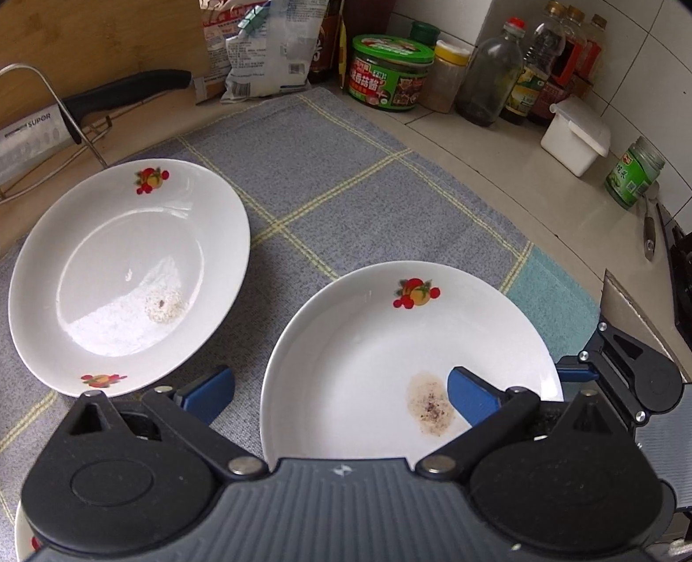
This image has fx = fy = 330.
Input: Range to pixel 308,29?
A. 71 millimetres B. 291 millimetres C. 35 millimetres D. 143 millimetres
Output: B.
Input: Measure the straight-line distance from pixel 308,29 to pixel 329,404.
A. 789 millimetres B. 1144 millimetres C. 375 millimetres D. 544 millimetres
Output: C.
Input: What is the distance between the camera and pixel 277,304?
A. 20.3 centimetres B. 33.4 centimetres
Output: A.
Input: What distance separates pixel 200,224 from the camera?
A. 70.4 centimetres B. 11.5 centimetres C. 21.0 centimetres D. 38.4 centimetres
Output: C.
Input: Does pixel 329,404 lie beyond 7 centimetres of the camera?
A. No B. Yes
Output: B.
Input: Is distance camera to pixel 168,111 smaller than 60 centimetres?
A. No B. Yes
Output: B.
